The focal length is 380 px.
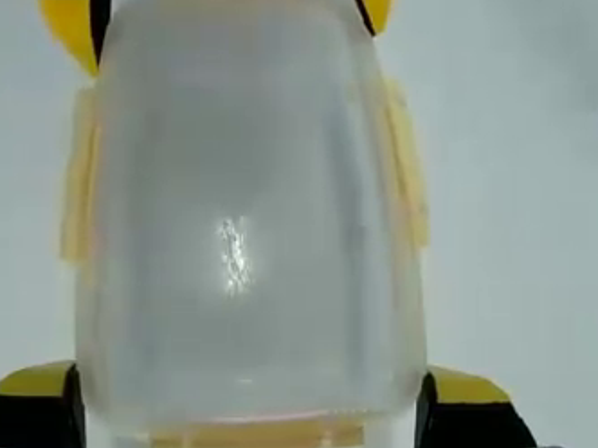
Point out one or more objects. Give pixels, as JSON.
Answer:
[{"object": "clear plastic food container", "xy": [249, 218]}]

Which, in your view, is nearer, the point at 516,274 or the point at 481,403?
the point at 481,403

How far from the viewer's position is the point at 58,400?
72 mm

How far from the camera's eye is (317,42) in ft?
0.540

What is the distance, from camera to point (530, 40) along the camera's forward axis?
26.3 centimetres

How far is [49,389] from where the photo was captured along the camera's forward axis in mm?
75

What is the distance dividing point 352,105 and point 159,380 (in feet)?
0.465

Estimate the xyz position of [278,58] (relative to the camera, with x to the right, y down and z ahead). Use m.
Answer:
(-0.008, -0.075, 0.161)

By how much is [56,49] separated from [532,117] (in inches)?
13.31

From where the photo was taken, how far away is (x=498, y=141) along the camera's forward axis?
225mm

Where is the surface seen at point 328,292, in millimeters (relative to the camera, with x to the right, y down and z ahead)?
(12, 27, 148)

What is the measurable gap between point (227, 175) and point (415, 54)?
164 millimetres

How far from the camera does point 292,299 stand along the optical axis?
0.477 feet

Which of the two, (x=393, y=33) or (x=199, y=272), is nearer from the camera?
(x=199, y=272)

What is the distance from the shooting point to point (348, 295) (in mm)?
149

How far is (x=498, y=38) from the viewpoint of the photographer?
9.97 inches

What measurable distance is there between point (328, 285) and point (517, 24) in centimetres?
29.7

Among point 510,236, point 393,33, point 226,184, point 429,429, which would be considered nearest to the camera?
point 429,429
